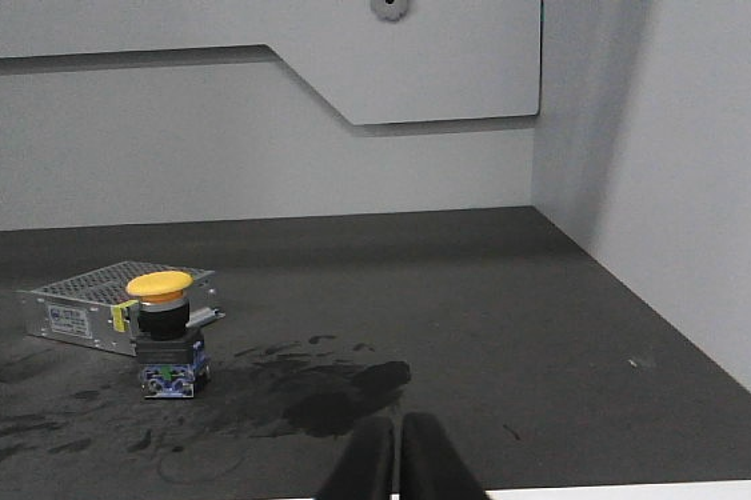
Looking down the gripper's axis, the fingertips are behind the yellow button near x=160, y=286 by 27.7cm.
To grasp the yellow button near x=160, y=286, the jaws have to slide left.
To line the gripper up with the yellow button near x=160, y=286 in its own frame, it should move 13.9cm to the left and 6.5cm down.
